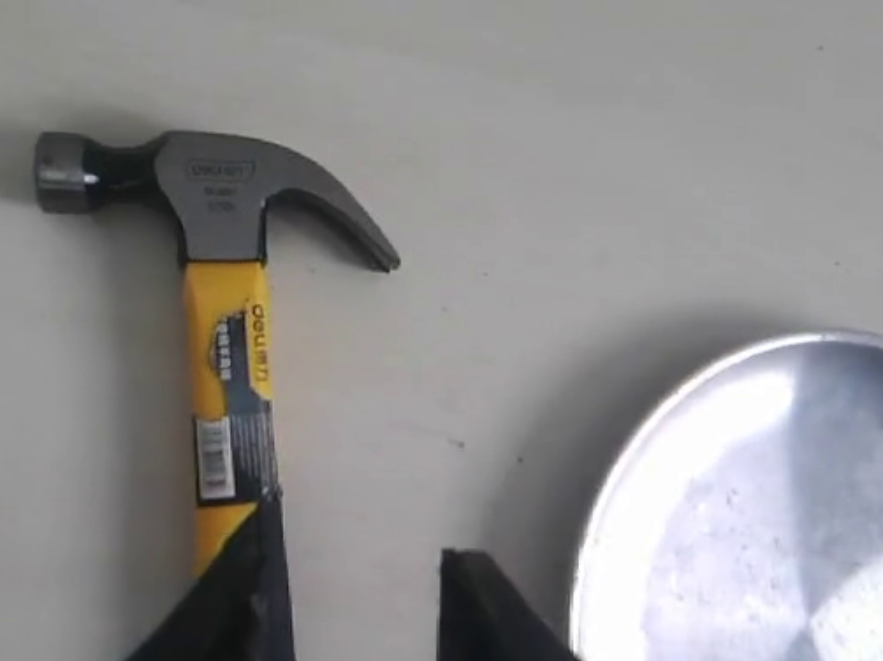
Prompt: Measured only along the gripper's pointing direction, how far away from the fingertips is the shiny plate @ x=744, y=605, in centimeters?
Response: The gripper's remaining advance to be level with the shiny plate is 16.5cm.

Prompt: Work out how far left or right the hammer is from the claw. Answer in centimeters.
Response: Laterally, the hammer lies away from the gripper tips by 4.1cm to the left.

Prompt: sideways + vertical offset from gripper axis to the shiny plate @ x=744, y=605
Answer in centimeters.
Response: To line the gripper up with the shiny plate @ x=744, y=605 in its own frame, it should move 13.9cm to the right and 11.3cm down.

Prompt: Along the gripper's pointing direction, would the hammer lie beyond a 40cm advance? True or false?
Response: False

